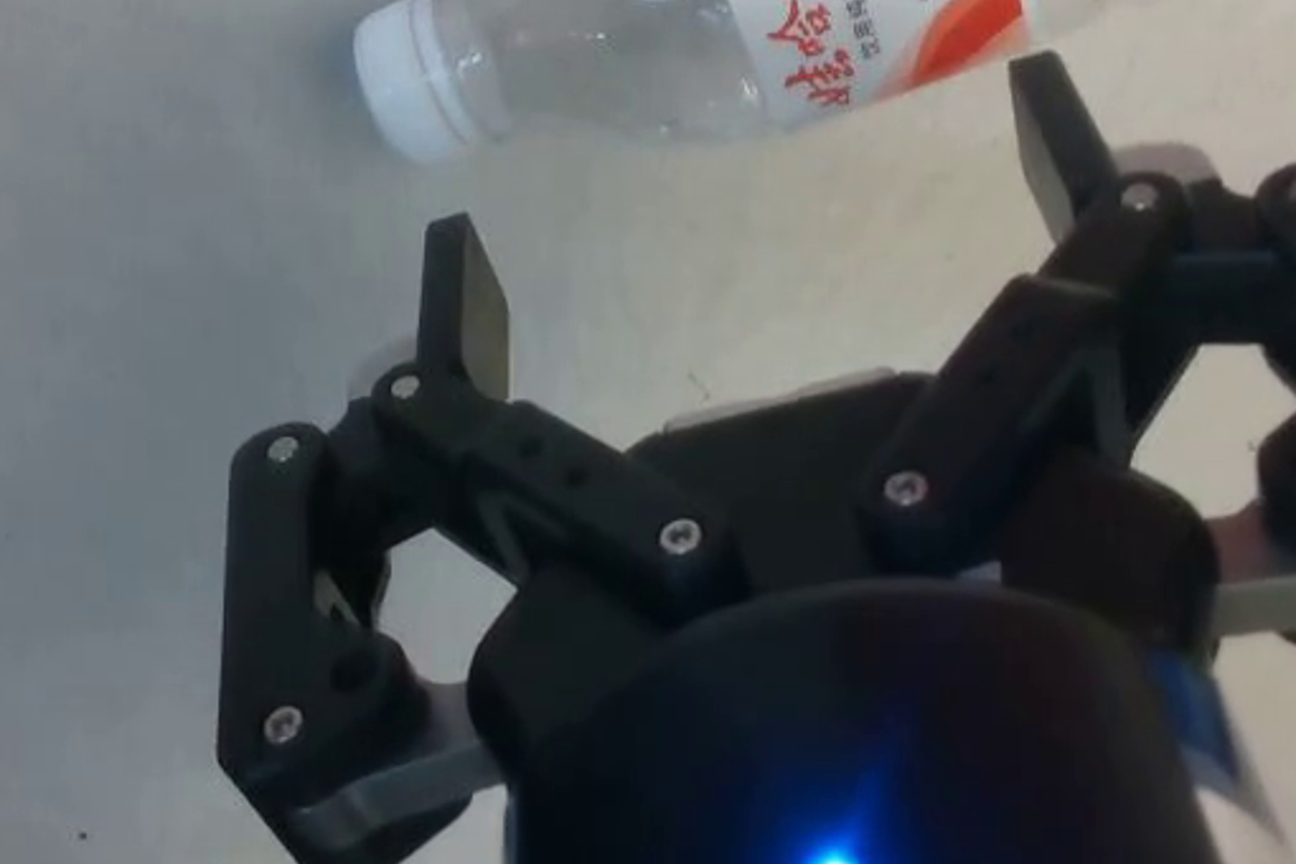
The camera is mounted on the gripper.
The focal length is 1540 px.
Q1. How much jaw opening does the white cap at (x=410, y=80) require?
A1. 0.7 inches

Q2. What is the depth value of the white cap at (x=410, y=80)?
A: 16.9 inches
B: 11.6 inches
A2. B: 11.6 inches

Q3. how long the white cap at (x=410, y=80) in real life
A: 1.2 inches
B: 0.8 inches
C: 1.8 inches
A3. A: 1.2 inches

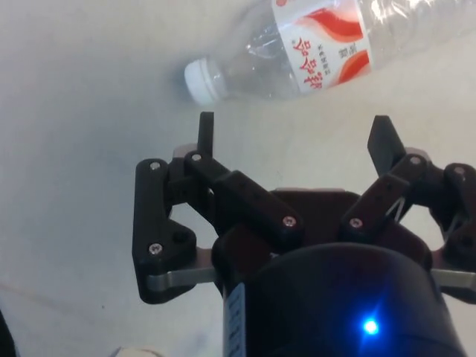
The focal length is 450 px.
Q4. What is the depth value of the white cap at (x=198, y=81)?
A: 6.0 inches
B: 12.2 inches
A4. B: 12.2 inches

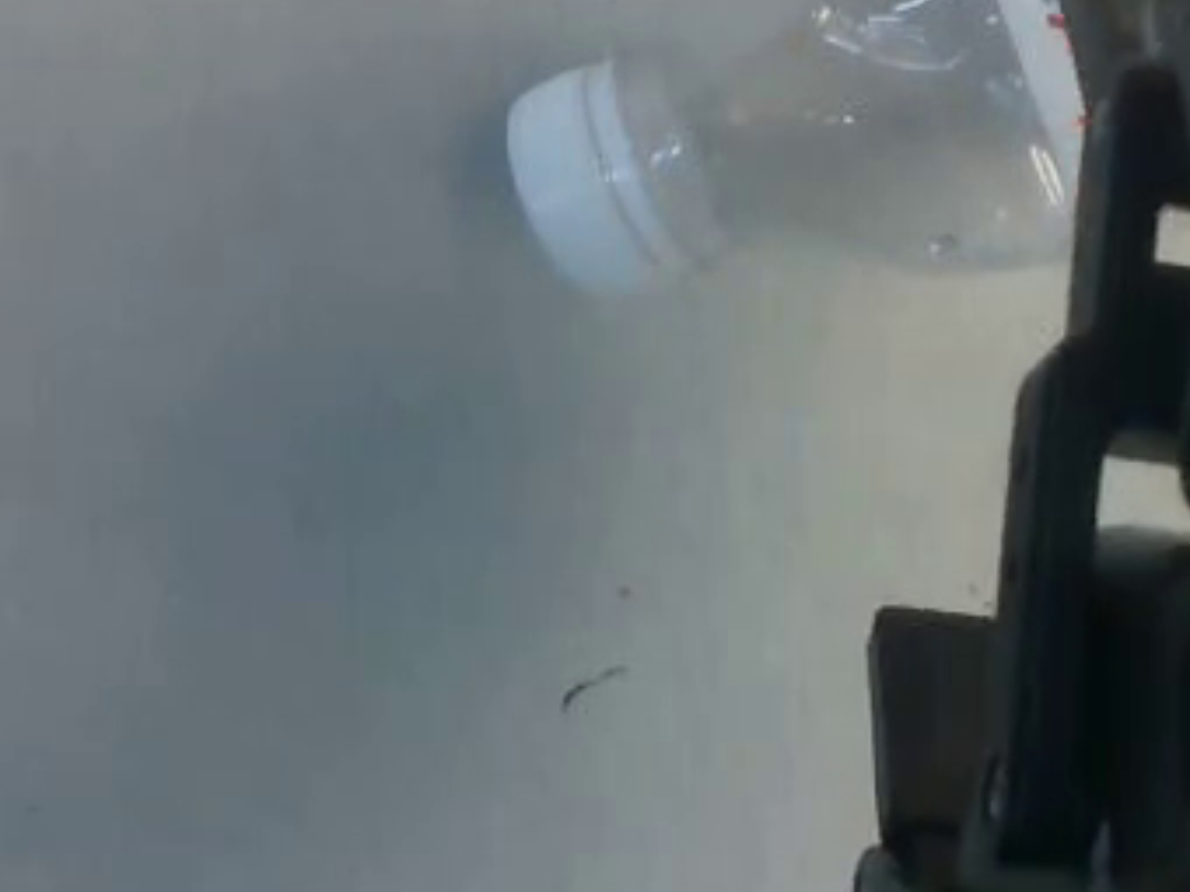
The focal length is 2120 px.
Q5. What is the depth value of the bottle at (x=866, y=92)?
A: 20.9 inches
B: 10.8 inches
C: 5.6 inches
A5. B: 10.8 inches

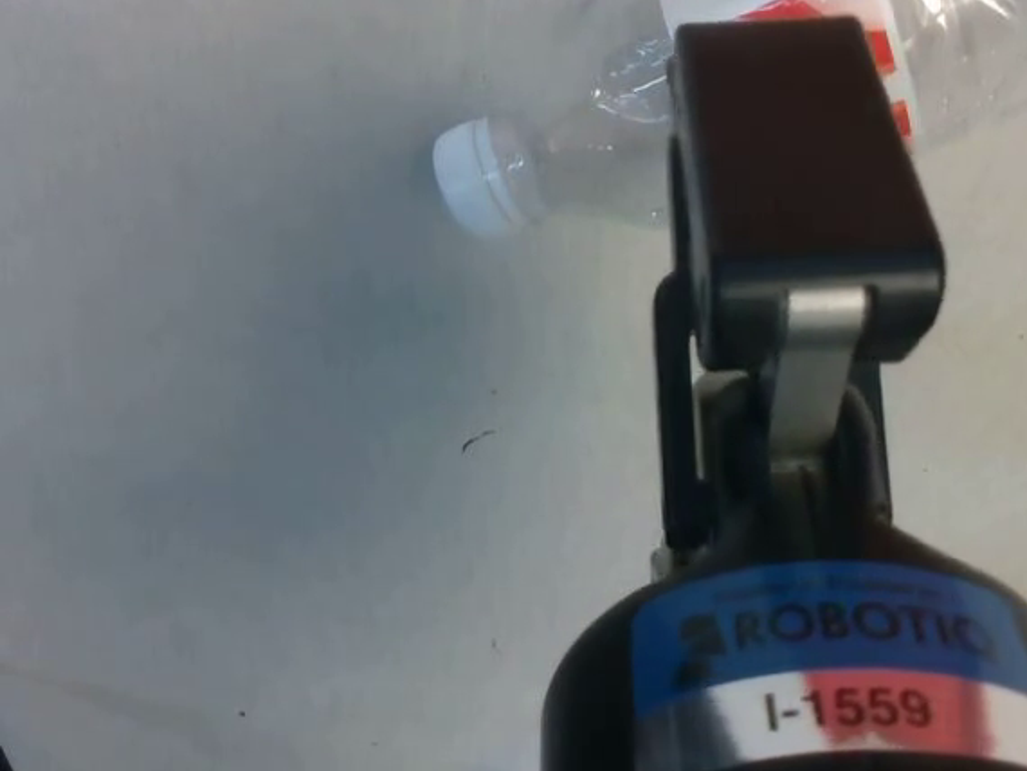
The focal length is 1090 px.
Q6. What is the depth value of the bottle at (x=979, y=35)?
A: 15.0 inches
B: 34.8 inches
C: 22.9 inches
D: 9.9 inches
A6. D: 9.9 inches

